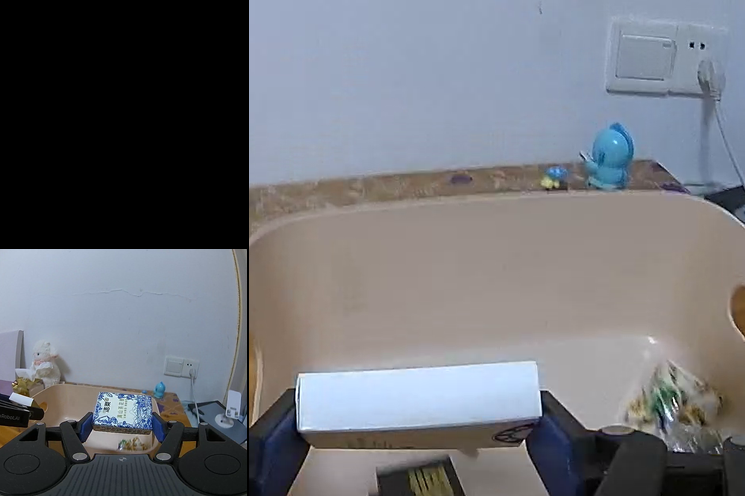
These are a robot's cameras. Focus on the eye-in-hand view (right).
max dimension of the white box @ (x=417, y=400): 56 millimetres.
the crinkled snack wrapper @ (x=673, y=406) camera distance: 322 millimetres.
distance the beige basket @ (x=499, y=251) to the white box @ (x=417, y=400): 237 millimetres.
nearer of the beige basket @ (x=499, y=251) and the white box @ (x=417, y=400): The white box.
